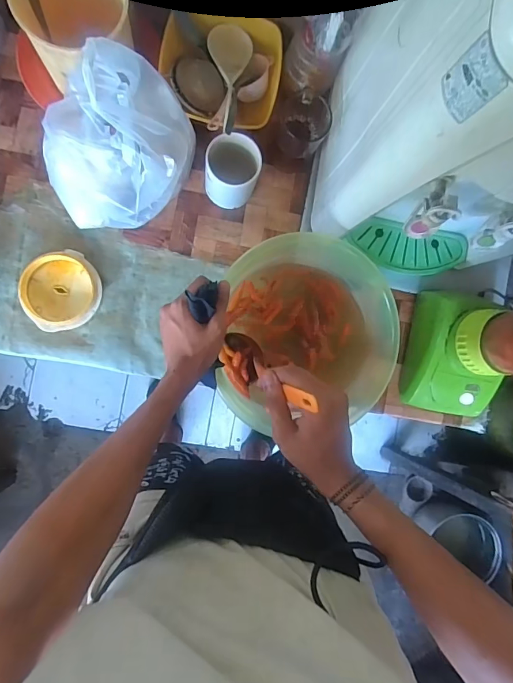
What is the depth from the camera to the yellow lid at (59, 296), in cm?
66.0
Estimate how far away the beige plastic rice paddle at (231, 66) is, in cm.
64.2
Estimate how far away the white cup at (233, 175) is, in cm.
65.8
